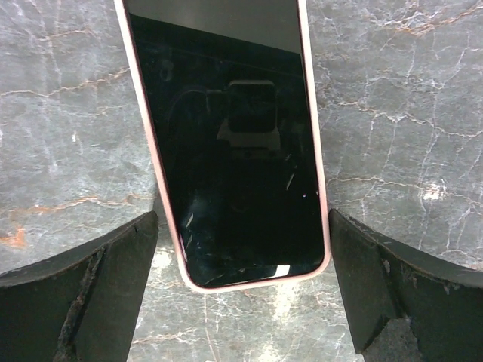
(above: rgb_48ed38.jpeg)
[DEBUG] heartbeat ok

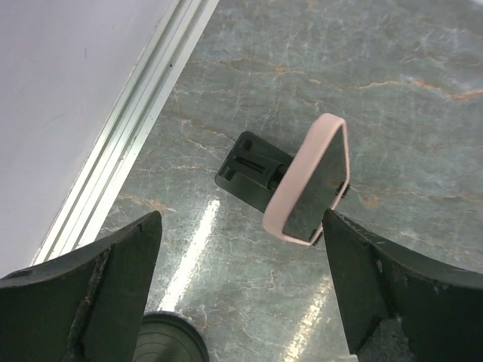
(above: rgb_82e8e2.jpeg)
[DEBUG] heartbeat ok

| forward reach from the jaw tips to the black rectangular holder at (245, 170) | 12 cm |
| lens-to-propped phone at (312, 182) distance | 17 cm |
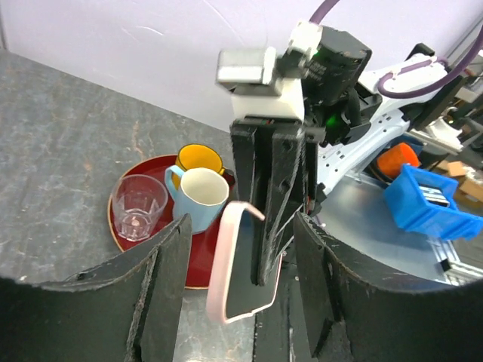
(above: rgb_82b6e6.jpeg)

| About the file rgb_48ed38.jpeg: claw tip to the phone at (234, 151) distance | 4 cm |
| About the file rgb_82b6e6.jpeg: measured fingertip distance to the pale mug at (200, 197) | 34 cm |
